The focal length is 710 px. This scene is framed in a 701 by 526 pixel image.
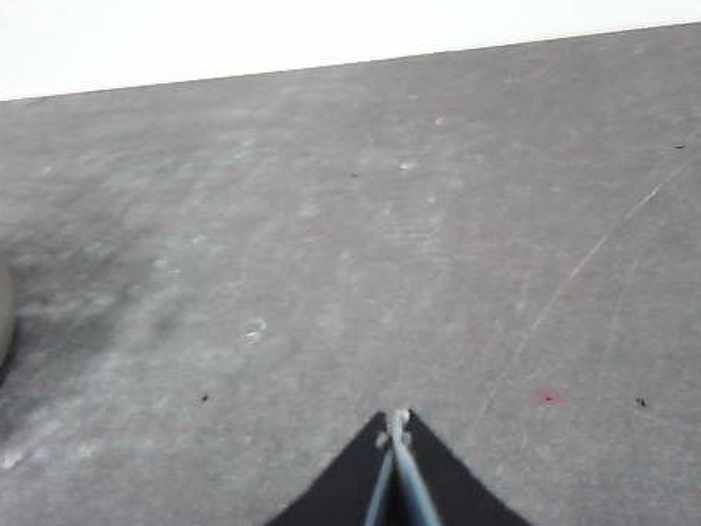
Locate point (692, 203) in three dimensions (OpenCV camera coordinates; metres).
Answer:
(0.196, -0.034, 0.400)

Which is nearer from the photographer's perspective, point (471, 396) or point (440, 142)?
point (471, 396)

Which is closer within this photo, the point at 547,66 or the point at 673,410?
the point at 673,410

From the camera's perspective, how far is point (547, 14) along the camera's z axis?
0.698 metres

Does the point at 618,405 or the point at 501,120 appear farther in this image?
the point at 501,120

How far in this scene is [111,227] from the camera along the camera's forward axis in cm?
52.1

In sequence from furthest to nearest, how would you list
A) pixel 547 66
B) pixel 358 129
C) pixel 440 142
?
pixel 547 66 → pixel 358 129 → pixel 440 142

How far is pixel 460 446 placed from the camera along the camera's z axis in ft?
0.919

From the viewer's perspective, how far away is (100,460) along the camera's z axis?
31.5 centimetres

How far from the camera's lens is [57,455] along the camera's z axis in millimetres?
324

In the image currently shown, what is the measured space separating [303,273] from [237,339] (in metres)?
0.064

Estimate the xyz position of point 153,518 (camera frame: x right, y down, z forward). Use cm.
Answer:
(-7.7, 10.1, 28.1)

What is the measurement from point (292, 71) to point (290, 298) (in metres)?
0.446

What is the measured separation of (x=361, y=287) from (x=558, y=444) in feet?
0.508

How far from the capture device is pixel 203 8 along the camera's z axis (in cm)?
76.9

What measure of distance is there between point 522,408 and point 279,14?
0.582 metres

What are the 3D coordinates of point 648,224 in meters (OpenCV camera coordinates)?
(0.166, -0.022, 0.389)

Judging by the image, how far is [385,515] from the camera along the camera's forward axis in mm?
107

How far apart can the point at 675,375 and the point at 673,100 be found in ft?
1.029

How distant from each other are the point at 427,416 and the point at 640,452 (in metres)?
0.086

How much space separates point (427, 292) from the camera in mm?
378

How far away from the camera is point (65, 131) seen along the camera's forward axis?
732 mm

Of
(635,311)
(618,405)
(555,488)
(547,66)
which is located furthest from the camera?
(547,66)
